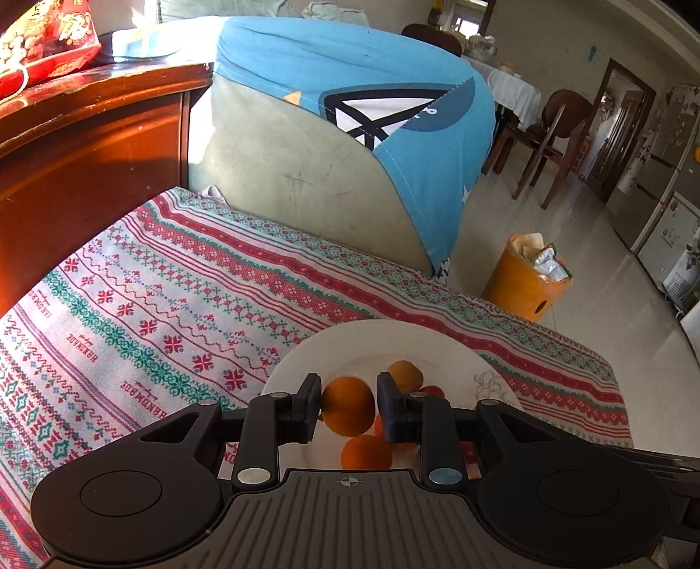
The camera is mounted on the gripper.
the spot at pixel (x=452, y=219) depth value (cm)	29.5
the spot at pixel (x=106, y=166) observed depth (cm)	21.8
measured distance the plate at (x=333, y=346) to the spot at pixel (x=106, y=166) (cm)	26.4
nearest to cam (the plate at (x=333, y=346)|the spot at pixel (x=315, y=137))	plate at (x=333, y=346)
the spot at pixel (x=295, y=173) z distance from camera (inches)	12.2
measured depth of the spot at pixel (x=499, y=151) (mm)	1878
